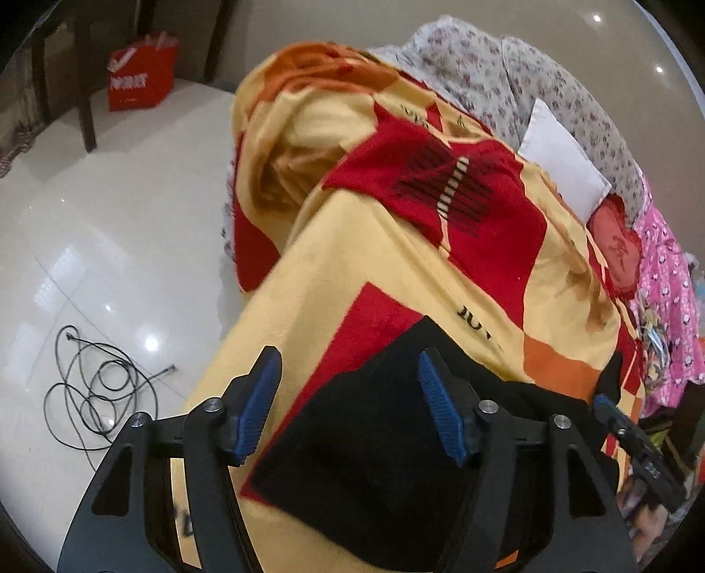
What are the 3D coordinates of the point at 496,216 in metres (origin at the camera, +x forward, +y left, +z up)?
(0.250, -0.157, 0.077)

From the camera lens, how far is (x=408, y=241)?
0.704ft

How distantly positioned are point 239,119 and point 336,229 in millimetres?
239

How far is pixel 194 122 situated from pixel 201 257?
71.4cm

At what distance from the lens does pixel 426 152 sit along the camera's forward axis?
232 mm

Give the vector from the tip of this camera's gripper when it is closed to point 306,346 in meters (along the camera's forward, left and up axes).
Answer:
(0.022, 0.024, 0.001)

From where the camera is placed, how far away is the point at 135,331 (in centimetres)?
51.8

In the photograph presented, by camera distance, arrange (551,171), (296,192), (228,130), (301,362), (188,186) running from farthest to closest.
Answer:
1. (228,130)
2. (188,186)
3. (551,171)
4. (296,192)
5. (301,362)

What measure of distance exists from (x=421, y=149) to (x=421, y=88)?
1.121 feet

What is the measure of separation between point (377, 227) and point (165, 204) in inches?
31.39

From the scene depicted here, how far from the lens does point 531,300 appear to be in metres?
0.261

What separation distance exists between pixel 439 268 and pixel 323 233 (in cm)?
10.2

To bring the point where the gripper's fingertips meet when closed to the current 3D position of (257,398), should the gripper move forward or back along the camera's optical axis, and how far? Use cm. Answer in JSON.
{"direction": "back", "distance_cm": 4.7}

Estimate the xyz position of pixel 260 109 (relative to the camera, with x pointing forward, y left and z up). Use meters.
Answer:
(0.271, 0.110, 0.222)

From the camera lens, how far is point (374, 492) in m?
0.106

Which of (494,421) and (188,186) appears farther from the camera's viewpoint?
(188,186)

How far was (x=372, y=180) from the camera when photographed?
0.752 feet

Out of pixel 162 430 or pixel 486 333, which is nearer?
pixel 162 430

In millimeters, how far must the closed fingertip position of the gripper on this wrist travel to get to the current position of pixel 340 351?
31

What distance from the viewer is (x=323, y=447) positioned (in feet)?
0.371

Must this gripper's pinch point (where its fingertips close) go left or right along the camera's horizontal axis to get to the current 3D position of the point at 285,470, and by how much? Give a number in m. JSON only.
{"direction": "left", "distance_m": 0.030}

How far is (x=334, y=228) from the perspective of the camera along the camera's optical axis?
0.653 feet

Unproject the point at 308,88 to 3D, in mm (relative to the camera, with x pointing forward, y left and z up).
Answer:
(270, 51, 249)

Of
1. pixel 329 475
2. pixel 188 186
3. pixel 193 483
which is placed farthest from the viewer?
pixel 188 186

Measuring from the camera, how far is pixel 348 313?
0.569 ft

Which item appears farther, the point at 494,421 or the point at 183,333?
the point at 183,333

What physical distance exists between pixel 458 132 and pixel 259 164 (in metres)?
0.318
